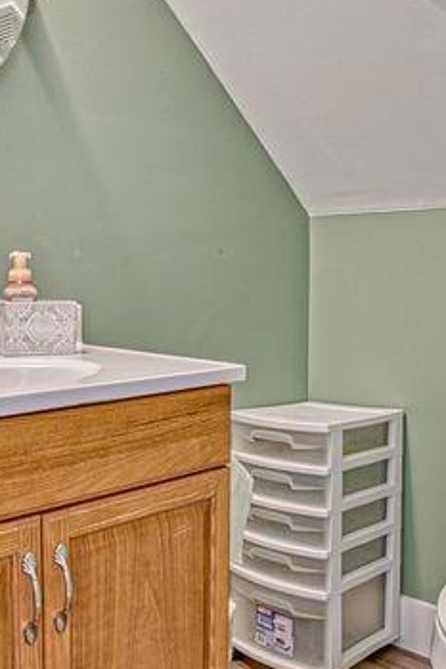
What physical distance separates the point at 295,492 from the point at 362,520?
0.78ft

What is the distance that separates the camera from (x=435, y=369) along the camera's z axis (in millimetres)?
2088

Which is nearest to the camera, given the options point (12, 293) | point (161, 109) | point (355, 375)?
point (12, 293)

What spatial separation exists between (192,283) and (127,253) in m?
0.22

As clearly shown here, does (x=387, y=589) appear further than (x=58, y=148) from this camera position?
Yes

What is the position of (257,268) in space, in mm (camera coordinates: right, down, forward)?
(97, -188, 2156)

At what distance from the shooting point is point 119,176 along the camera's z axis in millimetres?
1812

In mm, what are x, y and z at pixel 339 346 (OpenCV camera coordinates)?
(348, 36, 2286)

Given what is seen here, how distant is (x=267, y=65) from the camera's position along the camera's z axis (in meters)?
1.95

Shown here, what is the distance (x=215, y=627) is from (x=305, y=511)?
1.99 ft

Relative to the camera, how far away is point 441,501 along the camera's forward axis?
2.10 meters

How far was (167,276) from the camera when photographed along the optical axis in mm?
1923

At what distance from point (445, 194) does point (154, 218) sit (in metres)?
0.77

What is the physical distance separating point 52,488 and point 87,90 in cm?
100

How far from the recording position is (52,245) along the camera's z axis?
1694 mm

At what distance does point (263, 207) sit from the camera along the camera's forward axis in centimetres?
216

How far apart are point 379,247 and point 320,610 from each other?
98 centimetres

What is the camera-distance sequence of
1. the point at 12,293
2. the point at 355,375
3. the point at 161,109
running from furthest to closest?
the point at 355,375, the point at 161,109, the point at 12,293

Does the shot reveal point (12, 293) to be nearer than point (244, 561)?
Yes

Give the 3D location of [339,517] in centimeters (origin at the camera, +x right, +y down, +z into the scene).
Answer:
(29, 46, 194)

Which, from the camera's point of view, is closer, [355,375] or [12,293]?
[12,293]

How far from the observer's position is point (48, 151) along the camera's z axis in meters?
1.68

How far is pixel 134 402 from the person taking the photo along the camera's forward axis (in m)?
1.21
